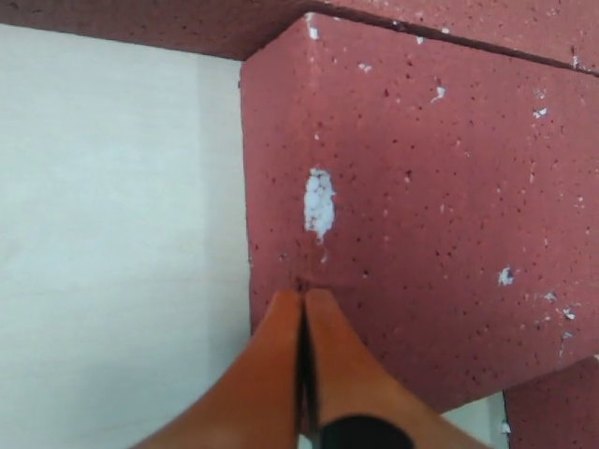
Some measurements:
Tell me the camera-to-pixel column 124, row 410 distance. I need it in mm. 137 mm
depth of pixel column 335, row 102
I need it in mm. 120 mm
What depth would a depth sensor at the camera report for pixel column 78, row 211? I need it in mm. 133 mm
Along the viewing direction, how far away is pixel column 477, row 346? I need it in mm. 146 mm
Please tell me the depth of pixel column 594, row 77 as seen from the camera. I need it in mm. 192 mm
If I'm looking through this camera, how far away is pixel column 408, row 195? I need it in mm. 132 mm
